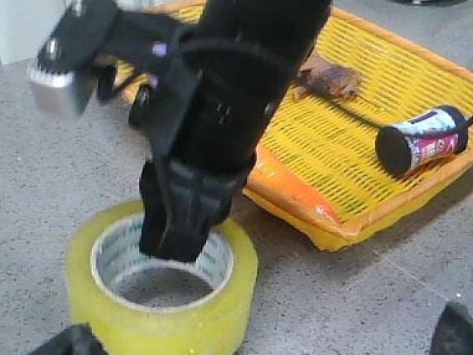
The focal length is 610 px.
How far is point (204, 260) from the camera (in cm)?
42.2
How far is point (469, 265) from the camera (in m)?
0.495
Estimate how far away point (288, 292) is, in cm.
46.2
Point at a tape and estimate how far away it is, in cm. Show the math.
Location: (160, 345)
Opposite edges: (66, 278), (249, 315)
Span in pixels = sqrt((249 - 66)**2 + (315 - 278)**2) = 187 px
Physical span ~ 10.8 cm
Depth = focal length * physical span / span in pixels = 610 * 10.8 / 187 = 35.2 cm
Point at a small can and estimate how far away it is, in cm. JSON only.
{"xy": [400, 152], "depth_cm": 54.9}
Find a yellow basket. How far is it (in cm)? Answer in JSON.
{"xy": [314, 139], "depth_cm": 61.6}
